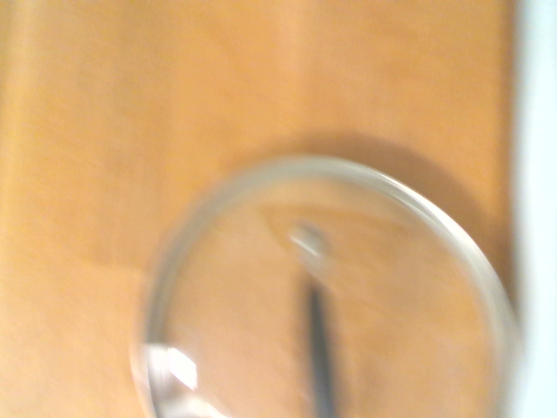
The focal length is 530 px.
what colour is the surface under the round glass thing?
It's a light orange-brown.
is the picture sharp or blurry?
blurry
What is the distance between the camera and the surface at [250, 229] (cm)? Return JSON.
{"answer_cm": 27.1}
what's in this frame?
A blurry view of a round clear glass lid with a metal rim and a dark handle, over an orange-brown wood-look surface.
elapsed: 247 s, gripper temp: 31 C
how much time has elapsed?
247 s have elapsed.
